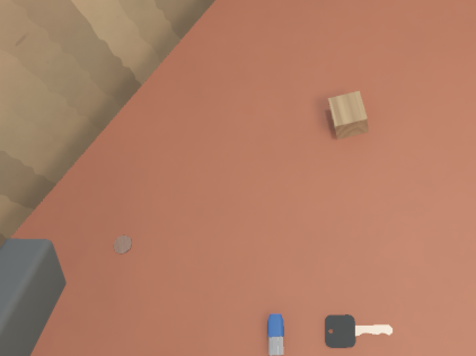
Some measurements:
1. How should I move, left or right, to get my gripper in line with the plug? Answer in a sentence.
Relative to my fingers, the plug is on my left.
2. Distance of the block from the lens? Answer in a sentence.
The depth of the block is 52.7 centimetres.
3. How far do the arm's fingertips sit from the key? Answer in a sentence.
The separation between the fingertips and the key measures 39.0 centimetres.
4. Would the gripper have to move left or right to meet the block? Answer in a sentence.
Relative to the end effector, the block falls on the right.
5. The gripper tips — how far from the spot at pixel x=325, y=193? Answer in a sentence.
The spot at pixel x=325, y=193 is located 41.9 centimetres from the end effector's fingertips.
